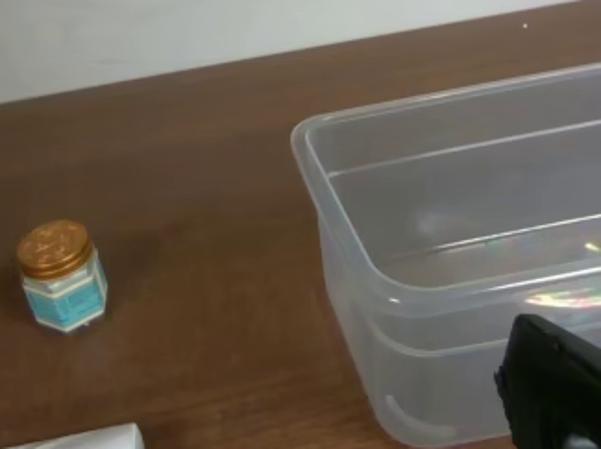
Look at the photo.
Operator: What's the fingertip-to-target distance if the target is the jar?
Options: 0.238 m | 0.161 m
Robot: 0.238 m
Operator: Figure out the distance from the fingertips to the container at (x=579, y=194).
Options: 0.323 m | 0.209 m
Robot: 0.323 m
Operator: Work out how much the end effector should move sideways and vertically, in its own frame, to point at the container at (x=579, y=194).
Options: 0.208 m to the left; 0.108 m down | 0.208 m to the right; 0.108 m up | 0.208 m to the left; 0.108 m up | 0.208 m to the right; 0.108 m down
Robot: 0.208 m to the right; 0.108 m down
